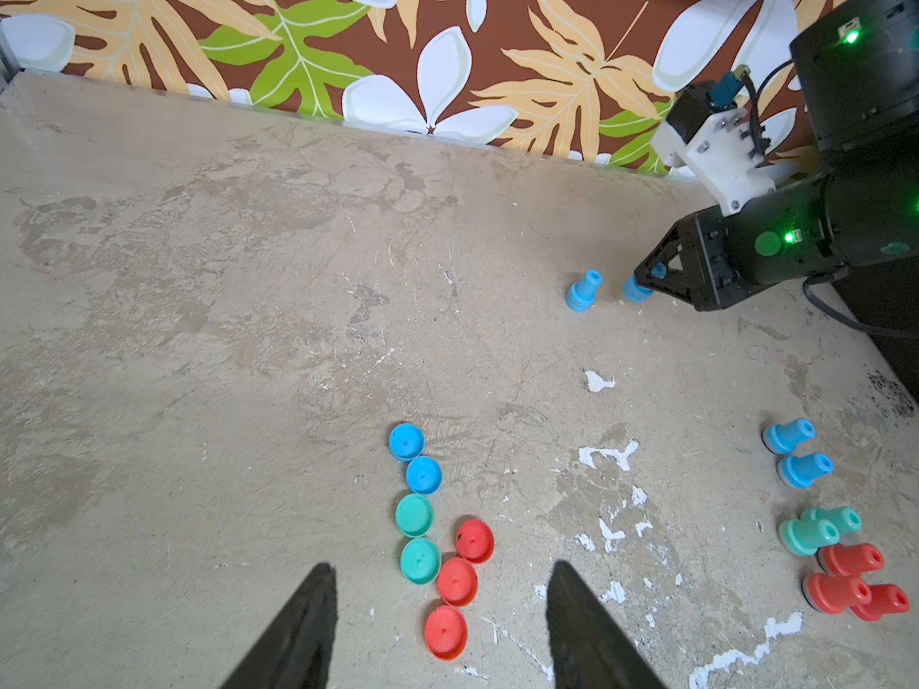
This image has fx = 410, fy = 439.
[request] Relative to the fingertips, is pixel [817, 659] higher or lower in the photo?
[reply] Lower
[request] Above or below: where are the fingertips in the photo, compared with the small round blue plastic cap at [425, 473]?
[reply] Below
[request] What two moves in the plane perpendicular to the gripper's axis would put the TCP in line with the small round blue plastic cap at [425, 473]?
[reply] 1.5 centimetres to the left / 11.7 centimetres down
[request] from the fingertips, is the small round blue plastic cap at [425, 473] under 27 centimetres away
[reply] Yes
